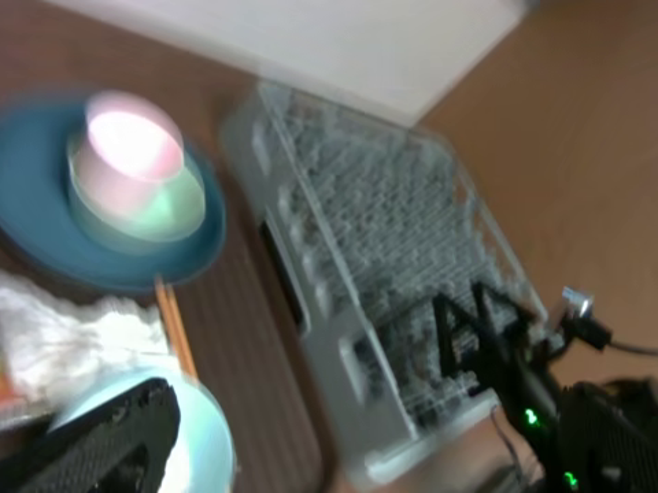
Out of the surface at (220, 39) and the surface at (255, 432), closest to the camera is the surface at (255, 432).
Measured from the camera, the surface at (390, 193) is 73 cm away.
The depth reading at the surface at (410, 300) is 61 cm.
